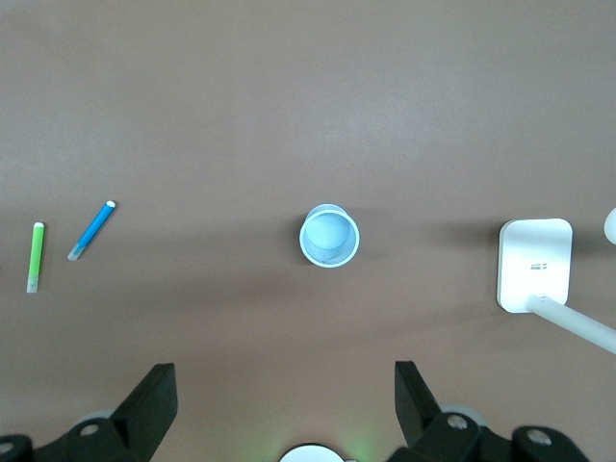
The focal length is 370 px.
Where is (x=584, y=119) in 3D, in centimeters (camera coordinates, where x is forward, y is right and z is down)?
(62.5, 46.5, -19.1)

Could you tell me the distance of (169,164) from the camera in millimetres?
647

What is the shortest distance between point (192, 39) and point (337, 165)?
31.8cm

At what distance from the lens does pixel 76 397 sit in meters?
0.724

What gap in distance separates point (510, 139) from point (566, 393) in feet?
1.634

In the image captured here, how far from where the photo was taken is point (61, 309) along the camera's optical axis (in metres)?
0.694

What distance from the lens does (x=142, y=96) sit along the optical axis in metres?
0.629

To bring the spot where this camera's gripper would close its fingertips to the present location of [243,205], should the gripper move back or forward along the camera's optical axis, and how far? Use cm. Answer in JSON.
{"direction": "forward", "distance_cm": 49.4}

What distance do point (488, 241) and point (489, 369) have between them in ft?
0.817

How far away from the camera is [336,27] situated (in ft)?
1.991

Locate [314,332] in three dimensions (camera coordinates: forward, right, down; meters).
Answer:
(0.695, 0.007, 0.187)

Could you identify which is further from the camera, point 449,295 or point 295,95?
point 449,295

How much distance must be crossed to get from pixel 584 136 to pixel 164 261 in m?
0.767

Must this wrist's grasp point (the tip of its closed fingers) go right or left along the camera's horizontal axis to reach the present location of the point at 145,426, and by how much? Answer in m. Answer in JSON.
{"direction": "left", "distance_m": 0.043}

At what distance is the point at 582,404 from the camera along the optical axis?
71.2 centimetres

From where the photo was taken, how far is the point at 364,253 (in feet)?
2.194

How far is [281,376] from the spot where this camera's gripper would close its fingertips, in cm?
59.0

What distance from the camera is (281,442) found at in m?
0.735

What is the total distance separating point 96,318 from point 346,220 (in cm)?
50.6

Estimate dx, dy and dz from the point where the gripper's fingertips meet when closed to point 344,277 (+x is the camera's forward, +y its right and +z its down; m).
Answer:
(0.513, 0.072, 0.022)

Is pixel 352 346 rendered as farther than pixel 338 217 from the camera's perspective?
Yes

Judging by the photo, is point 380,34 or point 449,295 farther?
point 449,295

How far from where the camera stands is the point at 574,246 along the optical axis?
2.167 feet

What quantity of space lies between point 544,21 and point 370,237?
0.450 m

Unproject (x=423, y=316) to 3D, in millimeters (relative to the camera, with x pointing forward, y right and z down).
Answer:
(687, 210, 155)
